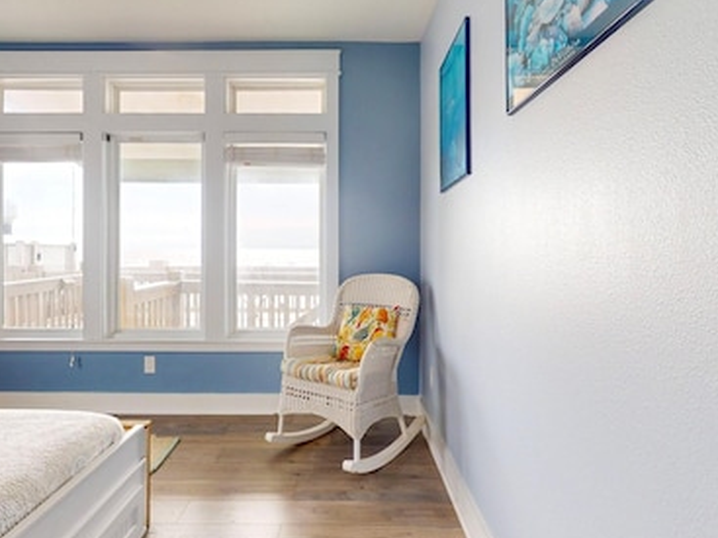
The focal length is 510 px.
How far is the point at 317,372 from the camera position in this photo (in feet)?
8.99

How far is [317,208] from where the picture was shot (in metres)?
3.57

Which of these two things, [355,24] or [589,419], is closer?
[589,419]

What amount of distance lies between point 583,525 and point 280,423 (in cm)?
203

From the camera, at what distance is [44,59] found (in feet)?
10.9

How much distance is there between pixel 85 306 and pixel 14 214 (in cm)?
87

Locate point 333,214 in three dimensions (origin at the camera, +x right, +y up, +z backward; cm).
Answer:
(-18, 38, -346)

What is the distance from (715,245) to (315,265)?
302 cm

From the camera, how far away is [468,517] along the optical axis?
2.06m

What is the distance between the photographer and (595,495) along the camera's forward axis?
3.40ft

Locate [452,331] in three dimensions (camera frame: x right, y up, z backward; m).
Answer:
(0.44, -0.29, -2.43)

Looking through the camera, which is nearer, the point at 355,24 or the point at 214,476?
the point at 214,476

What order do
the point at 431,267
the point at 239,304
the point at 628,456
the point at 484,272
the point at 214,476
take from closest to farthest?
the point at 628,456 < the point at 484,272 < the point at 214,476 < the point at 431,267 < the point at 239,304

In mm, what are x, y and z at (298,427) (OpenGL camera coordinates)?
(-383, -980, -3214)

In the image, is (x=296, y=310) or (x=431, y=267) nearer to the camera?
(x=431, y=267)

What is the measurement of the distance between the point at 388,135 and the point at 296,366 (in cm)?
168

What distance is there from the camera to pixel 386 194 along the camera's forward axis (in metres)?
3.48

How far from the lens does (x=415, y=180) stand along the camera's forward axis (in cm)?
347

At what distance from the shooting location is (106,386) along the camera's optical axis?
137 inches

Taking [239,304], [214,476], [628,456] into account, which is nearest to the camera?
[628,456]

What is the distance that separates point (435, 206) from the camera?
112 inches

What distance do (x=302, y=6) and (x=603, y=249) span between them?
8.39 feet

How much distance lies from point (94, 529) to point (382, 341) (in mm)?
1487
